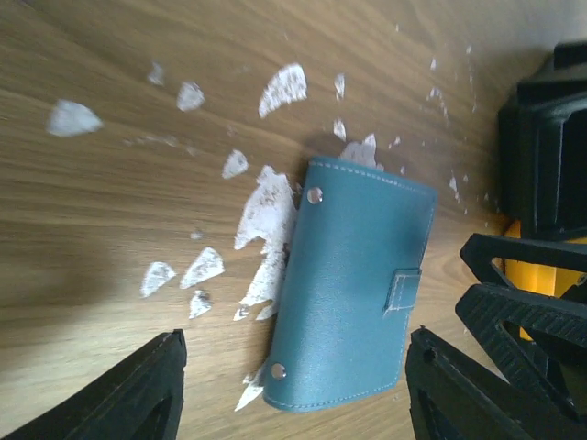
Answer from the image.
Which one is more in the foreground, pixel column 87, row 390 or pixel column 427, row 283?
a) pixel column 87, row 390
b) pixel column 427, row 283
a
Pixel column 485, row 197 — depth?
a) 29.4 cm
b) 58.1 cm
a
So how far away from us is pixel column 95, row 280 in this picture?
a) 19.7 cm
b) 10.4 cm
b
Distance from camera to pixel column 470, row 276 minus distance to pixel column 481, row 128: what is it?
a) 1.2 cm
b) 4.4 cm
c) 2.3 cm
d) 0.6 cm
b
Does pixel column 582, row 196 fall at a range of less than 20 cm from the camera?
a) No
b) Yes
a
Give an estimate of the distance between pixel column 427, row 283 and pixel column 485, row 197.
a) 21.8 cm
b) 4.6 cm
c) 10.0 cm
c
